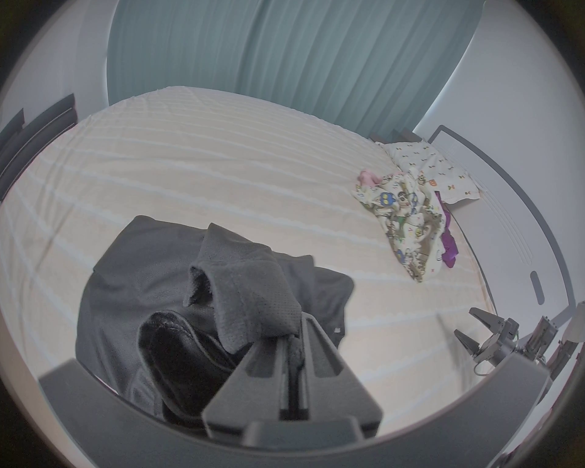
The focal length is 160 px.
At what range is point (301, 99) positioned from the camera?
1.08m

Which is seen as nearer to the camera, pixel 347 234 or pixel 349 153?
pixel 347 234

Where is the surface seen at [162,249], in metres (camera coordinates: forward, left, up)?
(0.155, 0.153, -0.018)

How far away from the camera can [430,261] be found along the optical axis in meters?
0.26

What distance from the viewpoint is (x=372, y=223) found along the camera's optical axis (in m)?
0.35

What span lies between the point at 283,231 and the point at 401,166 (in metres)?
0.96

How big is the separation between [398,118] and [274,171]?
1.59 metres

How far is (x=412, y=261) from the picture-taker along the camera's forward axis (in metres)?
0.30

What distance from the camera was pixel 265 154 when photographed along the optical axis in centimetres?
38.3

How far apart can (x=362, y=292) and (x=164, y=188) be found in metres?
0.38

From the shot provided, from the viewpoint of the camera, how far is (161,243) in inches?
6.21

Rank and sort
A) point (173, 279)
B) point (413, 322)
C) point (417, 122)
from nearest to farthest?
point (173, 279) < point (413, 322) < point (417, 122)

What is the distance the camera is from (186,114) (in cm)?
42.0

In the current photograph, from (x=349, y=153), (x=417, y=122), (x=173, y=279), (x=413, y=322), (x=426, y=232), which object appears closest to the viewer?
(x=173, y=279)

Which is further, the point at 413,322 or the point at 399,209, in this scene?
the point at 399,209

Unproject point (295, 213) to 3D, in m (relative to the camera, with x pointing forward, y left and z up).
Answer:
(0.287, -0.006, 0.038)

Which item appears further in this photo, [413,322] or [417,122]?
[417,122]

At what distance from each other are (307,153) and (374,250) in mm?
352

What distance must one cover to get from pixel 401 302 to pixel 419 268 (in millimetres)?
88

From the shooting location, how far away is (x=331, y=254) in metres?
0.26

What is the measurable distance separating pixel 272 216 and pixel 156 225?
0.17 m

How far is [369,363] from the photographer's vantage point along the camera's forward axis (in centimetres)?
16.7

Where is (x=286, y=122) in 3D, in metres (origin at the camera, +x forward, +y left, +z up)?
(0.627, 0.025, 0.503)
